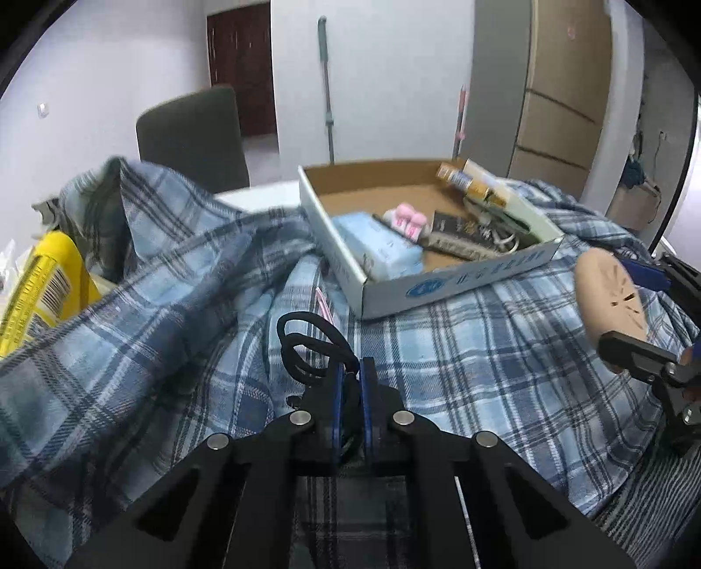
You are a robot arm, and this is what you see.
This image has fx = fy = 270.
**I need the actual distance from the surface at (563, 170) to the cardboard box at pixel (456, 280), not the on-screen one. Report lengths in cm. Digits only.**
119.4

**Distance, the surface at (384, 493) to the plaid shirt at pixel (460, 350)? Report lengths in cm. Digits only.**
10.7

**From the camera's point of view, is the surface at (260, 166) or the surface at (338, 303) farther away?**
surface at (260, 166)

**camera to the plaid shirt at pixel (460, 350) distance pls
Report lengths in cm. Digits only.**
17.3

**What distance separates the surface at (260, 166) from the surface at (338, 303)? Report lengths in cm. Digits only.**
283.7

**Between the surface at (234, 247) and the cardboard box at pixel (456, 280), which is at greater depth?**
cardboard box at pixel (456, 280)

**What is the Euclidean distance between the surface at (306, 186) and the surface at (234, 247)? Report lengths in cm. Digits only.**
10.9

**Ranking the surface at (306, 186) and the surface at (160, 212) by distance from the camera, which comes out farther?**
surface at (306, 186)

